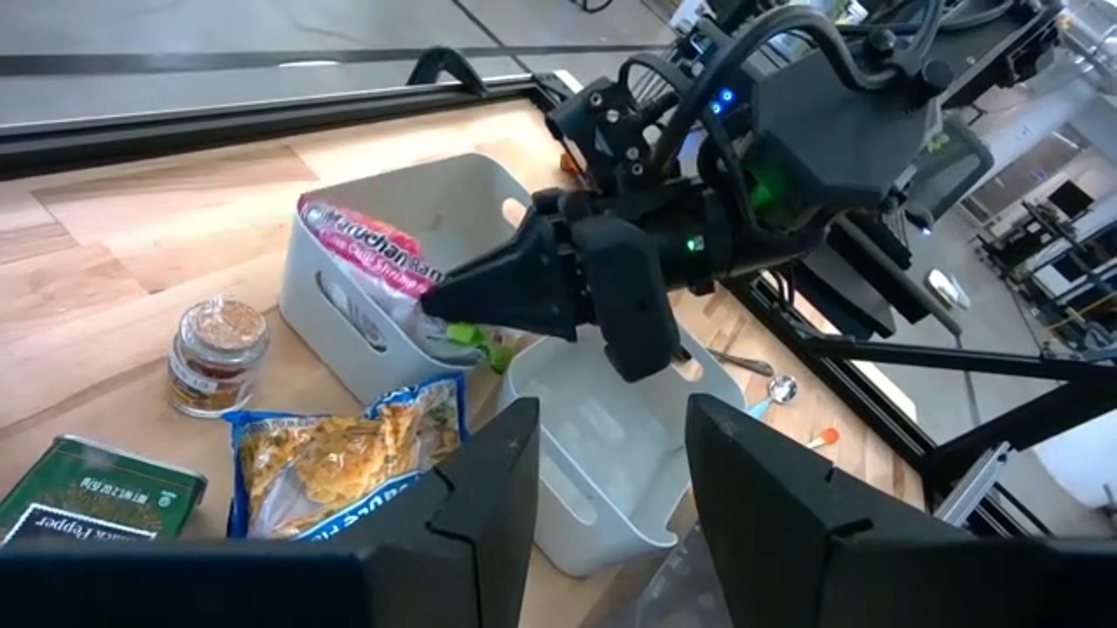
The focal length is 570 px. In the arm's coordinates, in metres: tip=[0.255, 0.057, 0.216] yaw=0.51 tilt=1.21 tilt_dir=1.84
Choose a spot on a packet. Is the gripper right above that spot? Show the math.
Packet: at (323, 464)
Where the gripper would land: below the image
Gap right in the image ≈ -0.029 m
Gap up in the image ≈ 0.067 m
Image right, in the arm's axes = (cos(yaw), sin(yaw)) = (cos(0.51), sin(0.51)) = (0.873, 0.488)
Image up, in the arm's axes = (-sin(yaw), cos(yaw)) = (-0.488, 0.873)
Move = gap right × image right + gap up × image up = -0.029 × (0.873, 0.488) + 0.067 × (-0.488, 0.873) = (-0.058, 0.044) m
Target = tip + move = (0.255, 0.057) + (-0.058, 0.044) = (0.197, 0.101) m
Length of the move = √((-0.058)² + 0.044²) = 0.073 m
Lined up (within 0.02 m)? 0.073 ≥ 0.02, so no
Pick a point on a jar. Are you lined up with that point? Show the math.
Jar: at (219, 349)
Where the gripper would land: below the image
Gap right in the image ≈ -0.090 m
Gap up in the image ≈ 0.110 m
Image right, in the arm's axes = (cos(yaw), sin(yaw)) = (cos(0.51), sin(0.51)) = (0.873, 0.488)
Image up, in the arm's axes = (-sin(yaw), cos(yaw)) = (-0.488, 0.873)
Move = gap right × image right + gap up × image up = -0.090 × (0.873, 0.488) + 0.110 × (-0.488, 0.873) = (-0.132, 0.052) m
Target = tip + move = (0.255, 0.057) + (-0.132, 0.052) = (0.123, 0.109) m
Length of the move = √((-0.132)² + 0.052²) = 0.142 m
Lined up (within 0.02 m)? 0.142 ≥ 0.02, so no
